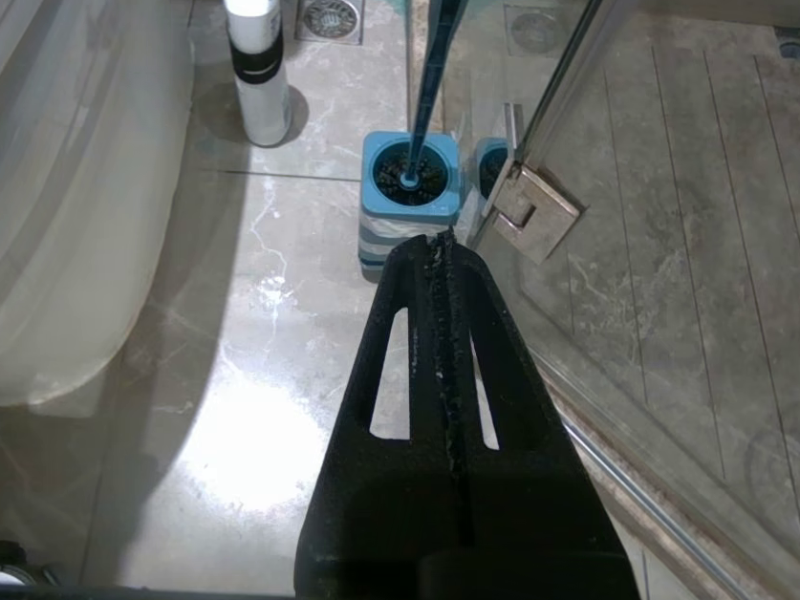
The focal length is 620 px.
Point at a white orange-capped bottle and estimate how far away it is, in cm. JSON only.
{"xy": [256, 44], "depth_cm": 66.8}
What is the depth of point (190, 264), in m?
0.761
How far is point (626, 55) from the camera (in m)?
0.344
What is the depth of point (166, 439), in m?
0.686
